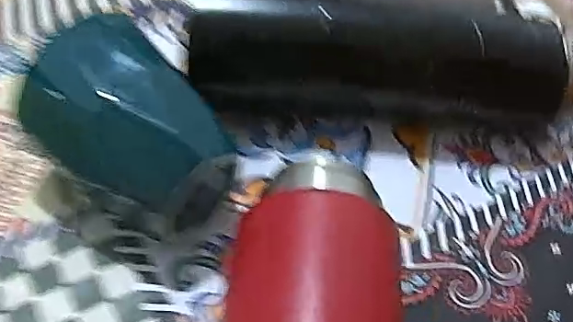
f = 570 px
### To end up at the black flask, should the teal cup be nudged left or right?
Right.

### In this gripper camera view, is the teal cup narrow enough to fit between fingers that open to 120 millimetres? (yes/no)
Yes.

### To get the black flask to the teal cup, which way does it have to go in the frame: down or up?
Down.

